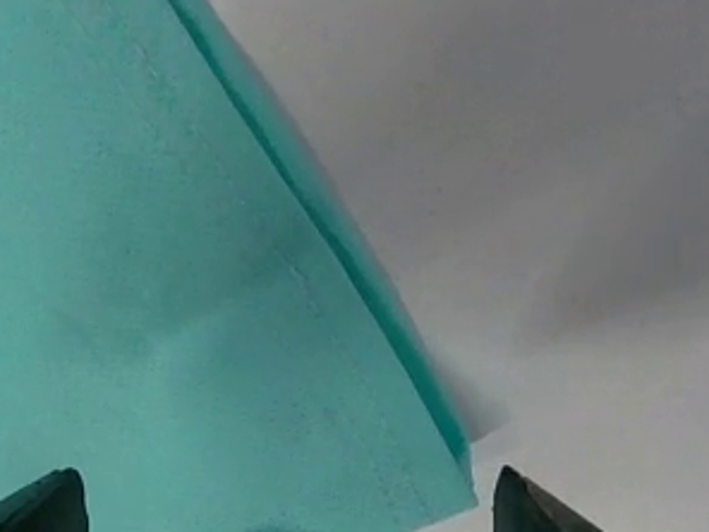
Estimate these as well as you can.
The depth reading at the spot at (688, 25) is fifteen centimetres.
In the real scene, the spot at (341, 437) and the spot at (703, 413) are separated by seven centimetres, point to point.
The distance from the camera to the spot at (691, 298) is seventeen centimetres.
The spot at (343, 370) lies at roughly eighteen centimetres from the camera.
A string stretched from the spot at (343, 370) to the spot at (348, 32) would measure six centimetres.
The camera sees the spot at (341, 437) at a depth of eighteen centimetres.
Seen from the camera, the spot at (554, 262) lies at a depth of seventeen centimetres.
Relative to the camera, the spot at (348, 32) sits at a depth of fifteen centimetres.
